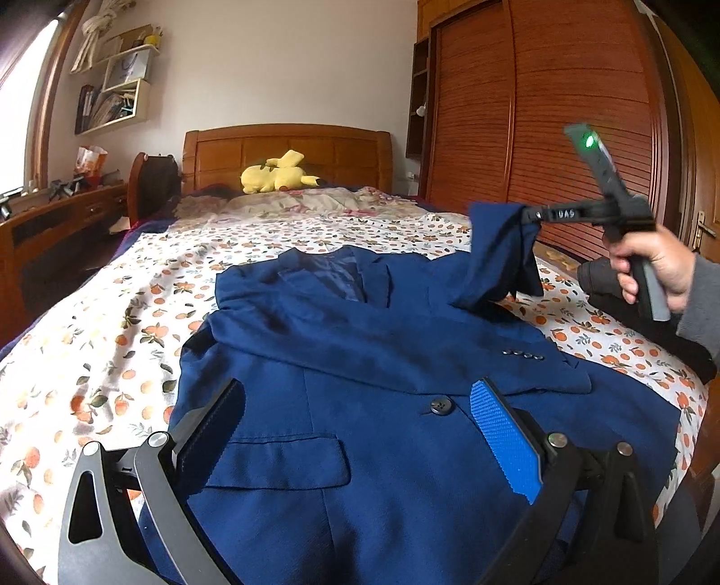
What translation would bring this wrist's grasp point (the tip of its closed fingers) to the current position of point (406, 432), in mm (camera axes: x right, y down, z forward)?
(39, 70, 75)

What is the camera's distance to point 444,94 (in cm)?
131.5

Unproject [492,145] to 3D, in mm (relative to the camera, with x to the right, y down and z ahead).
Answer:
(653, -768, 1074)

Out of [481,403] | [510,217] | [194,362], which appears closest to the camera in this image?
[481,403]

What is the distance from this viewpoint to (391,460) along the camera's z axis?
7.16 inches

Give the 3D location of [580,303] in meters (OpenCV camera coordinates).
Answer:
(0.482, 0.001, 0.458)

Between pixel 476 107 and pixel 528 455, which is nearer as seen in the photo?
pixel 528 455

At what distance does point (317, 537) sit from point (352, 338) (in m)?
0.220

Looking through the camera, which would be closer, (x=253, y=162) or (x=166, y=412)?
(x=166, y=412)

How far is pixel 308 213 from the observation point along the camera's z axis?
1.218 meters

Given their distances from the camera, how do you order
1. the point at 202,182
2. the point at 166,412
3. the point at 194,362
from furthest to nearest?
the point at 202,182 → the point at 194,362 → the point at 166,412

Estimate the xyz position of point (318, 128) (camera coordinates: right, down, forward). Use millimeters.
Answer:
(-278, -1231, 1652)

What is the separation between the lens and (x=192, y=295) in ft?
1.407

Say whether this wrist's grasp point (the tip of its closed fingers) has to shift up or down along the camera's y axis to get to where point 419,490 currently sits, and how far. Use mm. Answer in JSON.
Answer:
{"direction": "down", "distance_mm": 94}

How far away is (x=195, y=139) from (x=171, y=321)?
175.0 centimetres

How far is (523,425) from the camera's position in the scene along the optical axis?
7.3cm

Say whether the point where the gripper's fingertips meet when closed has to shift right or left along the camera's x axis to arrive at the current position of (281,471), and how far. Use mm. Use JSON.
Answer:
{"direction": "left", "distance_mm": 55}

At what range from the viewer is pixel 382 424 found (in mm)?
214

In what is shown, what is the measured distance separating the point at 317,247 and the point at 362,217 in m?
0.516

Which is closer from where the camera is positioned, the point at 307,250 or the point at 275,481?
the point at 275,481

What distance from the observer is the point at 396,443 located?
19.6cm

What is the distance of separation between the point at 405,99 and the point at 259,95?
1.137 metres

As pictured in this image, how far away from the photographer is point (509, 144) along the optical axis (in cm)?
95.2

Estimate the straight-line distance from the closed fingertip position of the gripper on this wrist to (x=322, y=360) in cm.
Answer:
15.7

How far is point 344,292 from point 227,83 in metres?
1.966

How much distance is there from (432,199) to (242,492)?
179.2 centimetres

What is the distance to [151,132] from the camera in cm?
126.5
